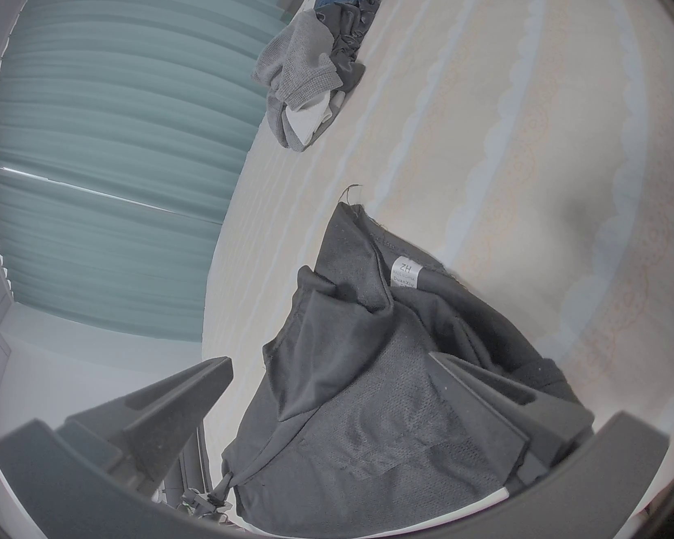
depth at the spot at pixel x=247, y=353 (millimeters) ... 368
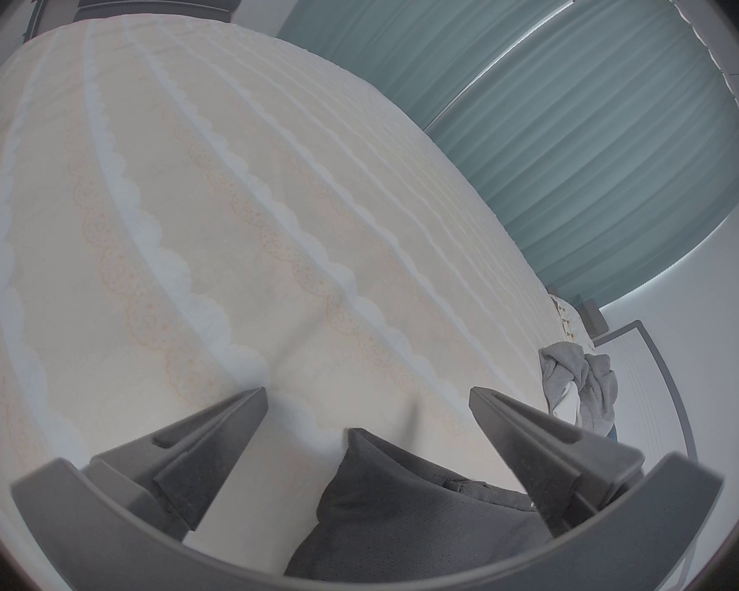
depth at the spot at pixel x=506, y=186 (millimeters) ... 1117
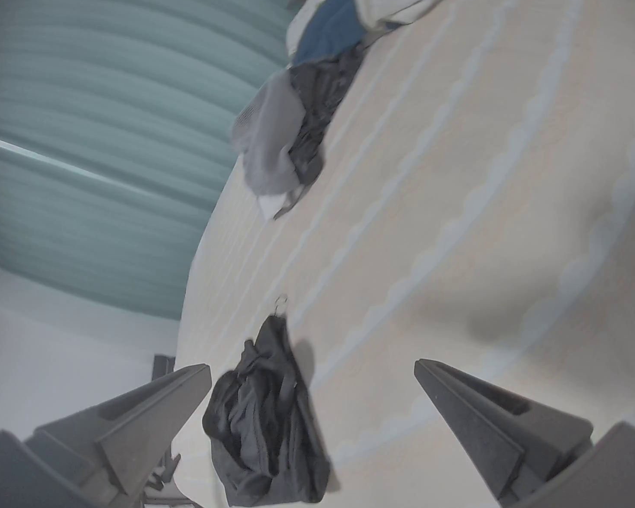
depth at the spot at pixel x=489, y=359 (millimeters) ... 100
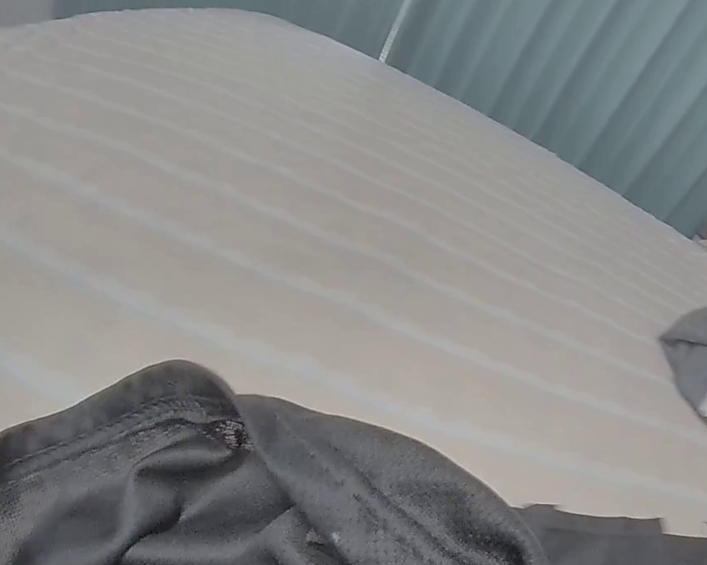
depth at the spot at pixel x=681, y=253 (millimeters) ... 884
